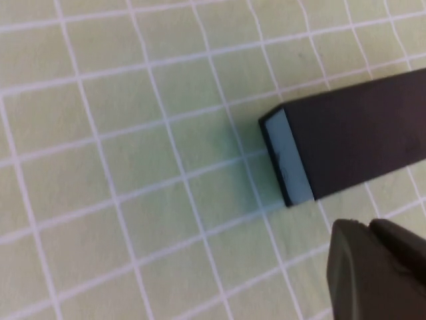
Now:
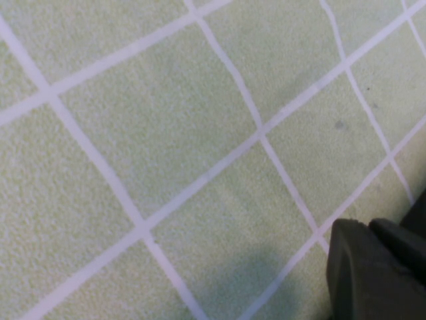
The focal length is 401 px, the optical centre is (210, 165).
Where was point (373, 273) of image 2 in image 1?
on the gripper
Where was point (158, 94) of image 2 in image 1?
[233, 15]
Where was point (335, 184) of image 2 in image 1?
[300, 75]
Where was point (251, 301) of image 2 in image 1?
[249, 98]
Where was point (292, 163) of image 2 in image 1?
[281, 58]
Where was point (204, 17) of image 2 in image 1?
out of view
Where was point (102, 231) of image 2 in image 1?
[203, 49]
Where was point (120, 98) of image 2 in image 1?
[220, 12]
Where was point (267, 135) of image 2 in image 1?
[272, 44]
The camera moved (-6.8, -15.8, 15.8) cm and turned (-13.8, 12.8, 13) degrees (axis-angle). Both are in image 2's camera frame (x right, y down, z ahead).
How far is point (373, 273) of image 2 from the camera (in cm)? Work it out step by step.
In image 1: it moves with the camera, so can't triangulate
Depth ≈ 8.3 cm
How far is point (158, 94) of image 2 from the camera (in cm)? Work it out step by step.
In image 1: (233, 15)
Lens distortion: small
Without the rotation = (233, 15) rotated by (13.8, -12.8, -13) degrees = (88, -104)
Shift in y = -104 − 94 = -198 px
Pixels from centre = -104 − 165 = -269 px
Depth = (focal length × move down − pixels from centre × move ahead) ÷ shift = (401 × (-15.8) − (-269) × 15.8) ÷ (-198) = (-6335.8 − (-4250.2)) ÷ (-198) = -2085.6 ÷ (-198) = 10.5 cm
